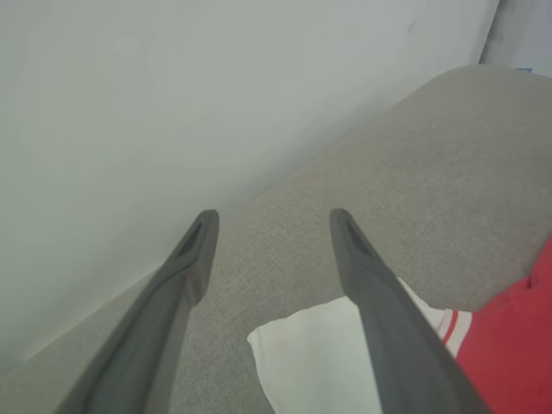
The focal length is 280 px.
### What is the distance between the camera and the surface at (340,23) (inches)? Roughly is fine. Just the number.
19

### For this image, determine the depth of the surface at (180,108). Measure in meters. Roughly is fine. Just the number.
0.39

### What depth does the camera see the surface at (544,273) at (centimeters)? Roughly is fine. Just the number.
22

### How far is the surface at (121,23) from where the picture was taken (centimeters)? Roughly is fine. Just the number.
30

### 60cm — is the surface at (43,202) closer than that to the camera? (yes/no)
yes

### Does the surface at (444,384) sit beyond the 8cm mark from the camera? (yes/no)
no

